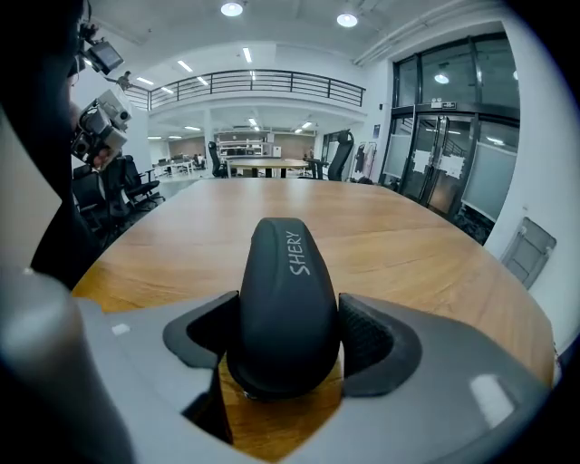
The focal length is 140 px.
As for the case @ (288, 281) and the point at (262, 238), the farther away is the point at (262, 238).
Seen from the camera, the point at (183, 201) lies at a depth of 32.5cm.
Of the two, the point at (346, 149) and the point at (186, 202), the farther is the point at (346, 149).
The camera sees the point at (175, 259) at a depth of 14.5cm.
